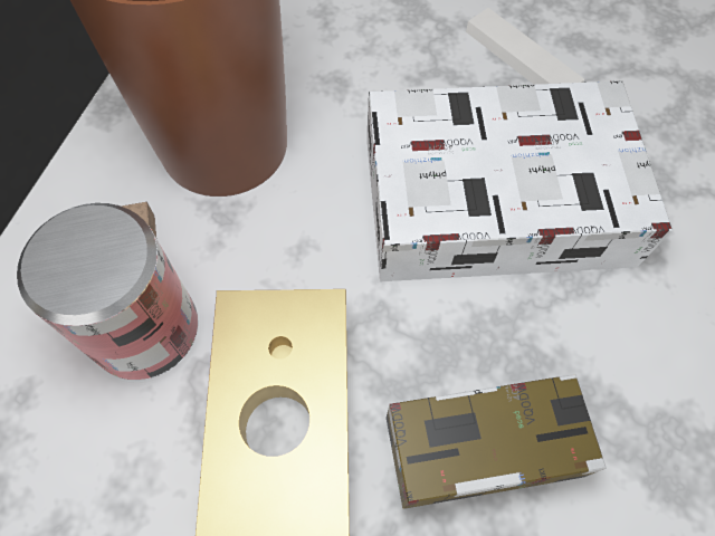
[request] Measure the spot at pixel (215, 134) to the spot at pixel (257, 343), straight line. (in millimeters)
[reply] 139
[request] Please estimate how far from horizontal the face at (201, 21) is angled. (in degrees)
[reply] 89
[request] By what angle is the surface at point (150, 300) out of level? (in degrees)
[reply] 90
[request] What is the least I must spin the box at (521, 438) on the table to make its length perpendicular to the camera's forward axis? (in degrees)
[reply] 9
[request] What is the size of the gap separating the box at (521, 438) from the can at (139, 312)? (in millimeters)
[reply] 139
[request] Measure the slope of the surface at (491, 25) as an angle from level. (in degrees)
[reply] 0
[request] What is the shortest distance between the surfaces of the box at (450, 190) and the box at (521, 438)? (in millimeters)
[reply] 87
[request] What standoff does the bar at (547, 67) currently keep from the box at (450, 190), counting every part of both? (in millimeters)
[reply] 26
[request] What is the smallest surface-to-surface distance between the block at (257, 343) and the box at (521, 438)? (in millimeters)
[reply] 25
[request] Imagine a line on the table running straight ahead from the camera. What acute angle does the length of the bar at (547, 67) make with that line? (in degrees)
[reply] 43
